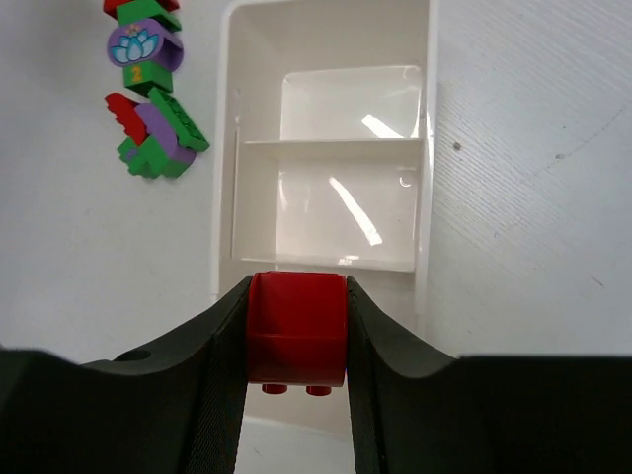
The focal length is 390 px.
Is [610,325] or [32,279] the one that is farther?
[32,279]

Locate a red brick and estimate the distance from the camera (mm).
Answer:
(297, 327), 120 mm

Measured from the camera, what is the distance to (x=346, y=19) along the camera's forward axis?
0.864 feet

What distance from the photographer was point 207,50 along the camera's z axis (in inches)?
14.53

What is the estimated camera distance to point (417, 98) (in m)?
0.314

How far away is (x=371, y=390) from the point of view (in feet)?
0.241

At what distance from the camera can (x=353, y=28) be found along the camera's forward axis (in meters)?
0.273

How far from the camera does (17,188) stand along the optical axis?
442 millimetres

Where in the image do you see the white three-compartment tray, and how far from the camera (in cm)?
(225, 148), 26.7 cm

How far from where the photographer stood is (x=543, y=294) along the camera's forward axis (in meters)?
0.294

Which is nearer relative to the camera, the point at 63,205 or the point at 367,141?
the point at 367,141

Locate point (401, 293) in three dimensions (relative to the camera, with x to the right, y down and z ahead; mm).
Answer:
(71, 42, 321)

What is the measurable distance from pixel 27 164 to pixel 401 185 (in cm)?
42.0

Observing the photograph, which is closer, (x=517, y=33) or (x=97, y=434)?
(x=97, y=434)

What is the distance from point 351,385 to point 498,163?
0.837ft

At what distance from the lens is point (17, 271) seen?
446 millimetres

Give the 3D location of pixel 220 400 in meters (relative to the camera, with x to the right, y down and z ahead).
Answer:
(-0.022, 0.037, 0.090)

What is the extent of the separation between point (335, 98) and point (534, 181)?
174mm

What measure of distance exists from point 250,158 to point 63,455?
0.900 feet
